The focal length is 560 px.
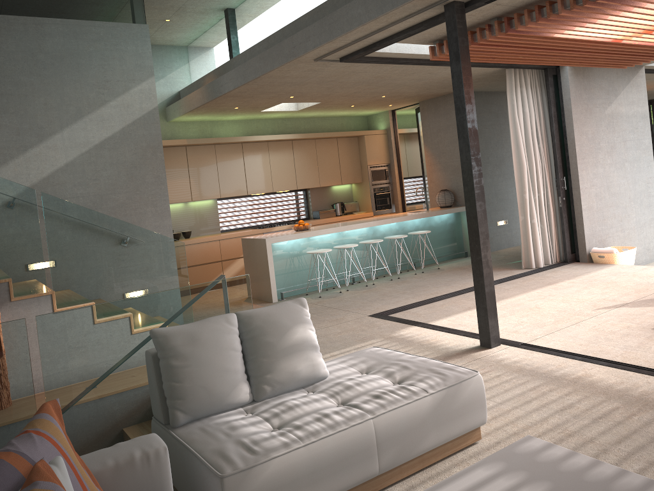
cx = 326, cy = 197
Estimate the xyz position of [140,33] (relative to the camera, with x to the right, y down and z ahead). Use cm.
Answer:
(-232, -204, 701)

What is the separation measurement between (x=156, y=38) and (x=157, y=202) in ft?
12.2

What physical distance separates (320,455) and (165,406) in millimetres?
921

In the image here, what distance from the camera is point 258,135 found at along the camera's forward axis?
10815 mm

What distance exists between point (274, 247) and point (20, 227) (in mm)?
3678

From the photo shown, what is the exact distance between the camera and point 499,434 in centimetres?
323

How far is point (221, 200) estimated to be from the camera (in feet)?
34.5

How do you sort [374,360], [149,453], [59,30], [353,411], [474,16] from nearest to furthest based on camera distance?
[149,453] < [353,411] < [374,360] < [474,16] < [59,30]

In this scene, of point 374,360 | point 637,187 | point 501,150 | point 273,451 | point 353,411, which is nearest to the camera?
point 273,451

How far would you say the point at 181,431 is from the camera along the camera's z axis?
2800 mm

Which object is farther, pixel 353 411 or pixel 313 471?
pixel 353 411

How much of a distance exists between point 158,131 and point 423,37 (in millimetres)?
3450

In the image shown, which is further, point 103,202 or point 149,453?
point 103,202

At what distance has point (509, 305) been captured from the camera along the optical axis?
20.7 feet

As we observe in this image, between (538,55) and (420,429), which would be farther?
(538,55)

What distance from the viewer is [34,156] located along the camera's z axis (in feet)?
20.7

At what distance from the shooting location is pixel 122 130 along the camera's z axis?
6834mm

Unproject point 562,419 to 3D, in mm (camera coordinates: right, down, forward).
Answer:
(1388, 1306, 3329)

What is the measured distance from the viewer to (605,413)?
3.35 meters

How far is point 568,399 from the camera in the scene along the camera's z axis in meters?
3.60

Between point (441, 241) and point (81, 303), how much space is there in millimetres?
6340

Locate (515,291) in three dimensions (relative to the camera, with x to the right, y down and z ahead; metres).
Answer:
(2.31, 1.15, 6.94)

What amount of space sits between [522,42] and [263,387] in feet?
14.4
